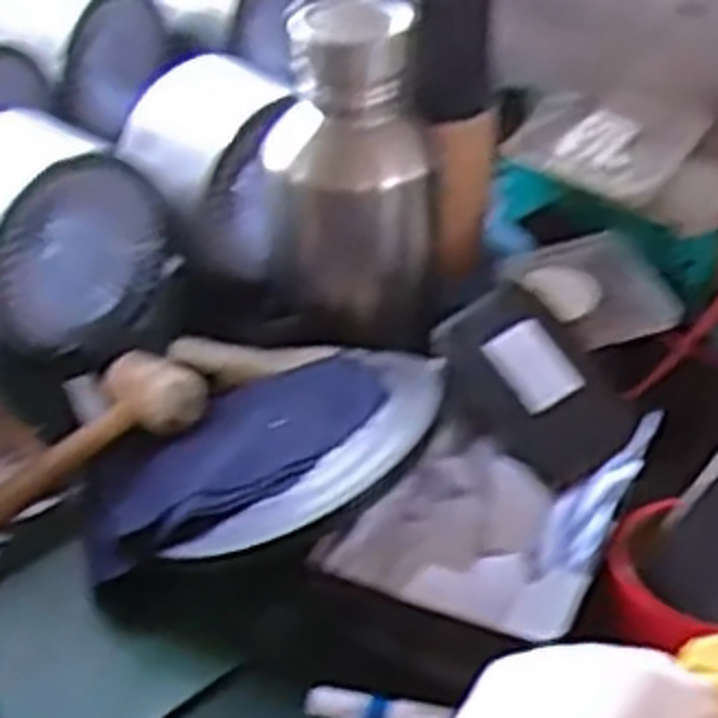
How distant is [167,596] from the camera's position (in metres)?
0.69

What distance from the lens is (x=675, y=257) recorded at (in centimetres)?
93.5

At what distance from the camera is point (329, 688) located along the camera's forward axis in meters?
0.65

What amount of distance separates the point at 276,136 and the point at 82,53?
1.062ft

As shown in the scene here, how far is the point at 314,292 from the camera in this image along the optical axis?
90.1 centimetres

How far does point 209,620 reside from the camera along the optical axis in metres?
0.68

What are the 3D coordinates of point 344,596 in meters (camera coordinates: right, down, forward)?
(-0.007, 0.126, 0.661)

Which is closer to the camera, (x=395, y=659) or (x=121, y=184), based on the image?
(x=395, y=659)

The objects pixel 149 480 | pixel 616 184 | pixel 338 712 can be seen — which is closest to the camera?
pixel 338 712

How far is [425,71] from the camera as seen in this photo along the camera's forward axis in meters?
0.90

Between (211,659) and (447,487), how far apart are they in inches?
6.73

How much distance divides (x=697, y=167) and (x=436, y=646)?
471 mm

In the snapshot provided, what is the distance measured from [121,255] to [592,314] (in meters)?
0.34

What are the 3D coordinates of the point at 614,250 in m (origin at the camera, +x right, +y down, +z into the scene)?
(0.184, -0.078, 0.941)

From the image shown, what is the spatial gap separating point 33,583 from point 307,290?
296mm

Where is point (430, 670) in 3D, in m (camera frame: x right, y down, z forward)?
(0.038, 0.165, 0.660)

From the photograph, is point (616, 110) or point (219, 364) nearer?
point (219, 364)

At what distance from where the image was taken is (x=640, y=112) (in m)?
1.01

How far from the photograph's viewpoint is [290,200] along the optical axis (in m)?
0.88

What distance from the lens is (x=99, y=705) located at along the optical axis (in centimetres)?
65.3

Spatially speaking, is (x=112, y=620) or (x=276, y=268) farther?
(x=276, y=268)

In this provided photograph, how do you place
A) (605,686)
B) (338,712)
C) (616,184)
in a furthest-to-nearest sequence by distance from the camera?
(616,184) → (338,712) → (605,686)

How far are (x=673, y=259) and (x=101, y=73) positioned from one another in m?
0.54
